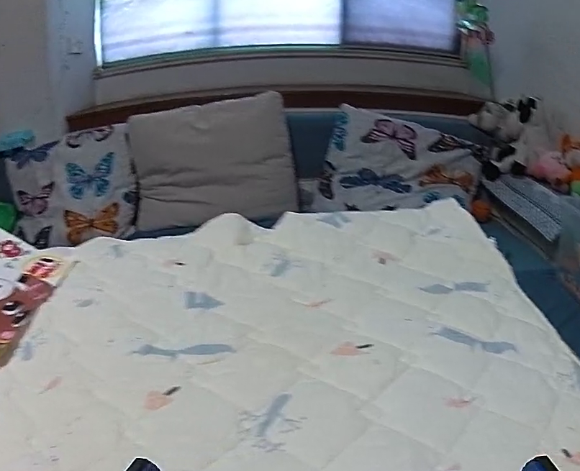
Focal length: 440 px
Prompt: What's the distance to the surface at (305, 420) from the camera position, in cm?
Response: 31.4 centimetres

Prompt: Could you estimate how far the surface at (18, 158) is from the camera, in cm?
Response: 158.7 centimetres

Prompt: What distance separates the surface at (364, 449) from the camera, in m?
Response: 0.283 metres

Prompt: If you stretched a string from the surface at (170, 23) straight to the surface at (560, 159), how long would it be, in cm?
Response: 206.0 centimetres

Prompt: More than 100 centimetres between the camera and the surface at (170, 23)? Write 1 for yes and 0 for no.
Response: 1

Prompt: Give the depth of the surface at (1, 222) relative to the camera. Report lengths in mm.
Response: 1588 millimetres

